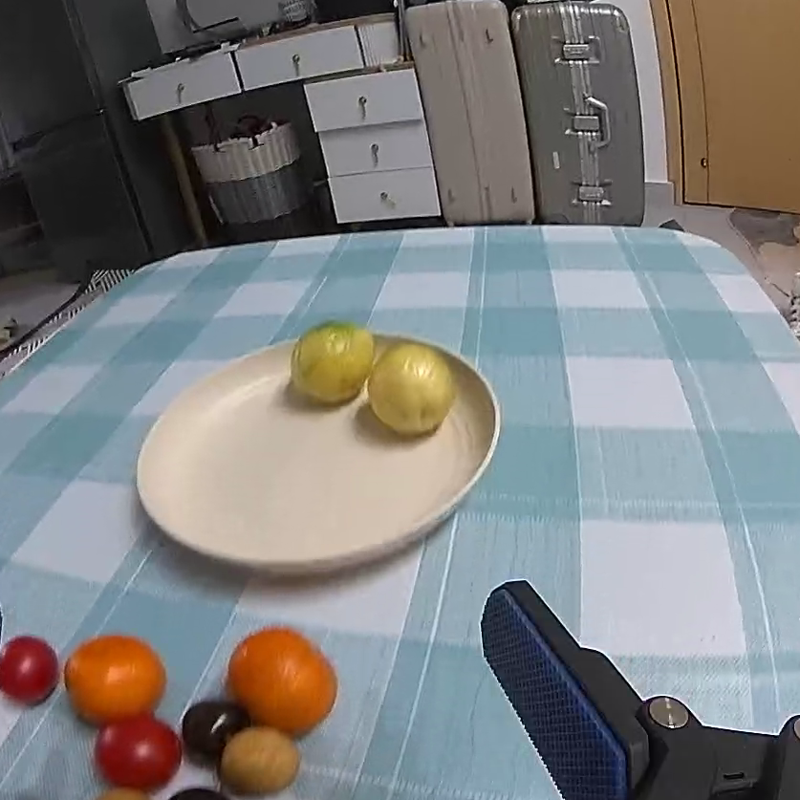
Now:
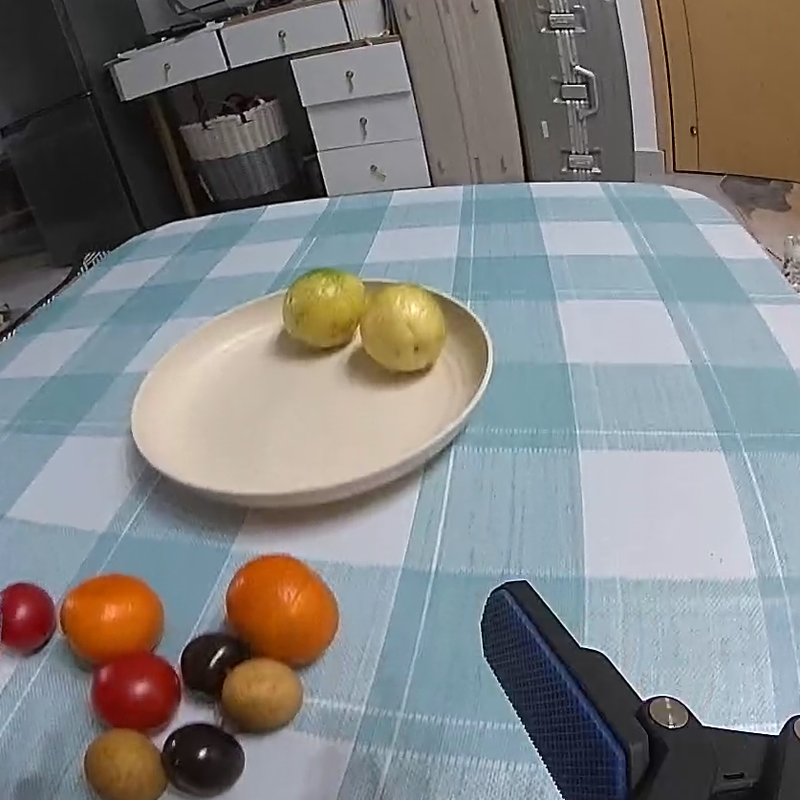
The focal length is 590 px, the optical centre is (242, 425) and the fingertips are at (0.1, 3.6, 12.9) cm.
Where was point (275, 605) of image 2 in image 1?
[276, 678]
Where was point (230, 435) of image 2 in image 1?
[235, 493]
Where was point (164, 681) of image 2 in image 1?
[165, 744]
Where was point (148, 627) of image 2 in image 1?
[150, 690]
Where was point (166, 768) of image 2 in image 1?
out of view
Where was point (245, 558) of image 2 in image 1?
[247, 627]
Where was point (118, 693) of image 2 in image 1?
[121, 754]
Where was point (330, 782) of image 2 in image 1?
out of view
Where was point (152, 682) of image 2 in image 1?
[153, 745]
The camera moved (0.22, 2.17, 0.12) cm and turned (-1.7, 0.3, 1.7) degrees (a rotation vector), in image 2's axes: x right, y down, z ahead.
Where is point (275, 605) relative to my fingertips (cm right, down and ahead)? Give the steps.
Same point in image 1: (276, 678)
Lens distortion: too large to triangulate
Depth by eye ≈ 19.5 cm
Right of the camera ≈ 1.1 cm
Down from the camera ≈ 6.1 cm
From the fingertips = (right, down, depth) − fingertips = (1.1, 6.1, 19.5) − (0.1, 3.6, 12.9) = (1.0, 2.5, 6.6) cm
Between the fingers? no
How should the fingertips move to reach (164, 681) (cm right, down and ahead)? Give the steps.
Same point in image 1: (165, 744)
Lens distortion: too large to triangulate
Depth by eye ≈ 19.8 cm
Right of the camera ≈ -2.8 cm
Down from the camera ≈ 9.2 cm
From the fingertips = (right, down, depth) − fingertips = (-2.8, 9.2, 19.8) − (0.1, 3.6, 12.9) = (-2.9, 5.6, 6.9) cm
Between the fingers? no
